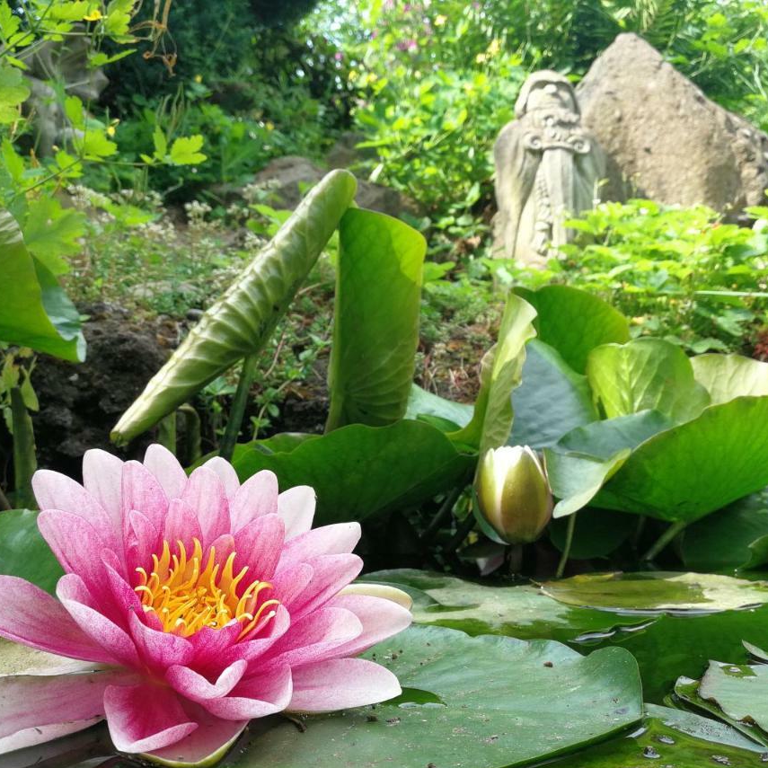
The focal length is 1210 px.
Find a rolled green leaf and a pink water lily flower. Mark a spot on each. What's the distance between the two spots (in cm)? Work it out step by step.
Rolled green leaf: pixel (243, 308), depth ≈ 51.6 cm
Pink water lily flower: pixel (169, 618), depth ≈ 33.8 cm
Difference across the image ≈ 10.1 cm
Depth difference = 51.6 − 33.8 = 17.8 cm
Straight-line distance = √(difference across the image² + depth difference²) = √(10.1² + 17.8²) = 20.5 cm
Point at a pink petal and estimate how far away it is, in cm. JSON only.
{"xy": [7, 717], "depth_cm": 33.1}
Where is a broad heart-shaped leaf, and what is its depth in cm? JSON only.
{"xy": [448, 717], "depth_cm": 35.3}
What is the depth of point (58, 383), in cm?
62.3
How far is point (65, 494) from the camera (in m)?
0.357
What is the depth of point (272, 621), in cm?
34.4
